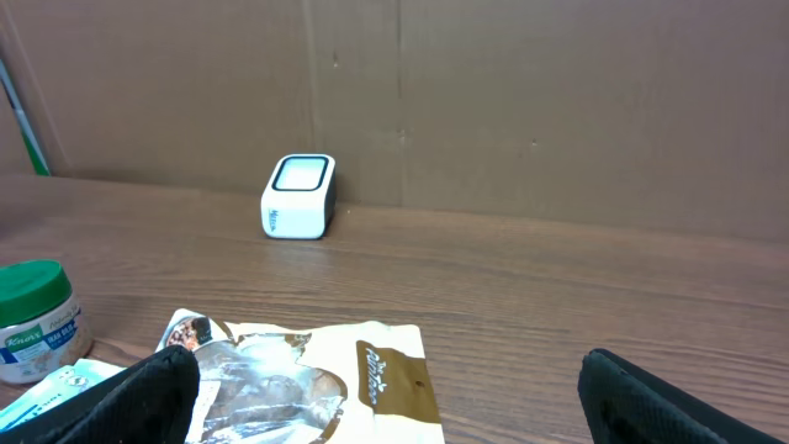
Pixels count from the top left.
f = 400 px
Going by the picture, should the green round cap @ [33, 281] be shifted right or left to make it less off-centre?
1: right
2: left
1
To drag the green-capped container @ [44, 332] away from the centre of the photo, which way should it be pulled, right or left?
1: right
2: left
2
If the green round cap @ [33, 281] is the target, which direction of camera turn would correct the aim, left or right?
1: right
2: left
2
